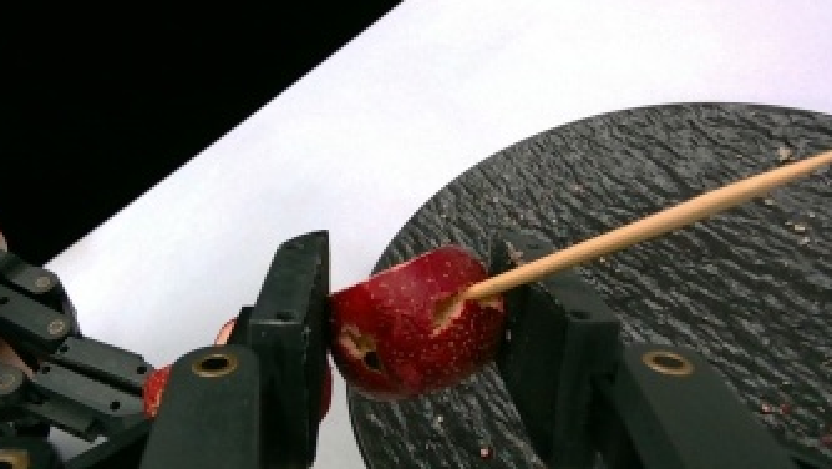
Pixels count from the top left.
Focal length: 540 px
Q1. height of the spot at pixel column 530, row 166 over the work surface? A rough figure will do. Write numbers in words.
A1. Twenty millimetres.

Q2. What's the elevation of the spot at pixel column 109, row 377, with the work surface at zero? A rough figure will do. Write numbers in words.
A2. Eighty-six millimetres.

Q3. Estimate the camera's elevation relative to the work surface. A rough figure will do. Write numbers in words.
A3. One hundred seventy-nine millimetres.

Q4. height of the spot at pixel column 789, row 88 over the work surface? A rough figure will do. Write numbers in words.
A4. Zero millimetres.

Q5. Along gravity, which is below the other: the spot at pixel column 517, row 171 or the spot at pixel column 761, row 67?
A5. The spot at pixel column 761, row 67.

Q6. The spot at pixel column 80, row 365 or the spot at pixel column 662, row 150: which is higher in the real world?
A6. The spot at pixel column 80, row 365.

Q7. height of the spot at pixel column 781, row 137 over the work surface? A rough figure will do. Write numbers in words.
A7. Twenty millimetres.

